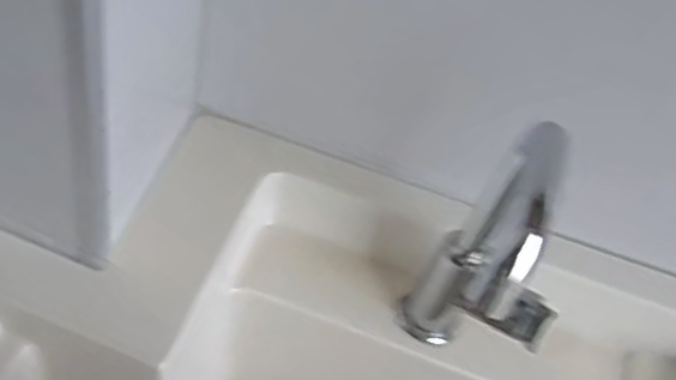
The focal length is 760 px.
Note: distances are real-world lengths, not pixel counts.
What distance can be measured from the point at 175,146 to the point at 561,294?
1.270 feet

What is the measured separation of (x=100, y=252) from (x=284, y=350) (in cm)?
21.1

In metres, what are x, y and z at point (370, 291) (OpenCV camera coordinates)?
(0.027, 0.095, 0.721)

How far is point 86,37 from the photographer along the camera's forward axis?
434 mm

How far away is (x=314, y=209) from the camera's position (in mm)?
715

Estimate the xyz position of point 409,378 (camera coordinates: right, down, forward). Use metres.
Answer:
(0.062, 0.175, 0.726)

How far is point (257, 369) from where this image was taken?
72.3 cm

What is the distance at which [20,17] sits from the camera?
0.740 m

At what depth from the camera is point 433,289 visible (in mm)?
681

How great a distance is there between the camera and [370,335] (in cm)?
71.7

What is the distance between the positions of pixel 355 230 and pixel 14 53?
39.2 cm

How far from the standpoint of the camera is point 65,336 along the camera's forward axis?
61.0 cm

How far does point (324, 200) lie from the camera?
71.8 centimetres

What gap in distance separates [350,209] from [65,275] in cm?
26.8

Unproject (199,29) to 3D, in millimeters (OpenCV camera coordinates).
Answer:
(-118, -135, 649)

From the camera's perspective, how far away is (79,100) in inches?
18.41

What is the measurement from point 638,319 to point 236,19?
0.445 meters
